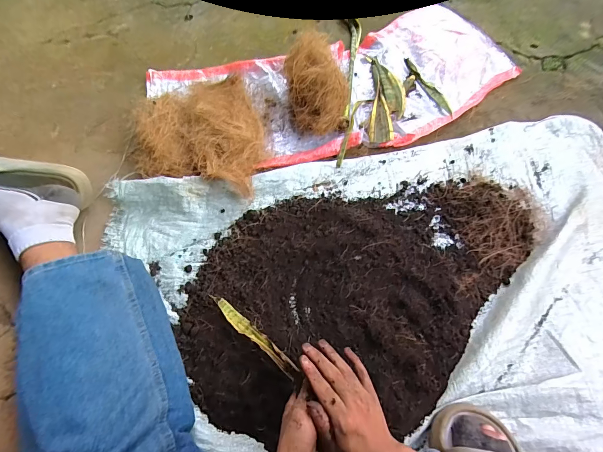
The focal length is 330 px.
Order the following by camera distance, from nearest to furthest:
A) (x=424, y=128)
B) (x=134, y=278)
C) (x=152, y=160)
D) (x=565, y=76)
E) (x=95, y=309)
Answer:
(x=95, y=309) → (x=134, y=278) → (x=152, y=160) → (x=424, y=128) → (x=565, y=76)

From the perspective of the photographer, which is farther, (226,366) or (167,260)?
(167,260)

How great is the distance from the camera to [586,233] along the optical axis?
571 millimetres

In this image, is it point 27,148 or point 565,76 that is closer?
point 27,148

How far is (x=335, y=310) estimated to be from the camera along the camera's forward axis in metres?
0.515

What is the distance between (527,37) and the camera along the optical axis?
0.846 metres

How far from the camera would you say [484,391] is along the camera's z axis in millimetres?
457

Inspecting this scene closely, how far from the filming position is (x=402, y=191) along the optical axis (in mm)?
615

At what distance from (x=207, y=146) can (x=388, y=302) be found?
1.320ft

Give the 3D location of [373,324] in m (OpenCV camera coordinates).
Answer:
(0.103, 0.141, 0.476)

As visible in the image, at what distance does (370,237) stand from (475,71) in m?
0.500

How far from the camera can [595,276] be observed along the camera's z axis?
0.542m

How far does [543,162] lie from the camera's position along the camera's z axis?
2.100 ft

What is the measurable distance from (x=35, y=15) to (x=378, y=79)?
97.6 cm

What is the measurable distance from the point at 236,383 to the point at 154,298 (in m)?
0.182

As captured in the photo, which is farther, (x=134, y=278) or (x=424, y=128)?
(x=424, y=128)

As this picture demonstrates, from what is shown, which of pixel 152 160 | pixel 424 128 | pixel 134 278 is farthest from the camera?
pixel 424 128

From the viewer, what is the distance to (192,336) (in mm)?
492

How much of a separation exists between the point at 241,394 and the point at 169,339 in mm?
133

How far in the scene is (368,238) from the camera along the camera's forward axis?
0.559 m

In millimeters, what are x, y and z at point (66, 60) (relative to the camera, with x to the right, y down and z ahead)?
(-584, -410, 828)

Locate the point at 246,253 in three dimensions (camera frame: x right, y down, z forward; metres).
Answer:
(-0.090, 0.045, 0.548)

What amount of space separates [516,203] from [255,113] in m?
0.512
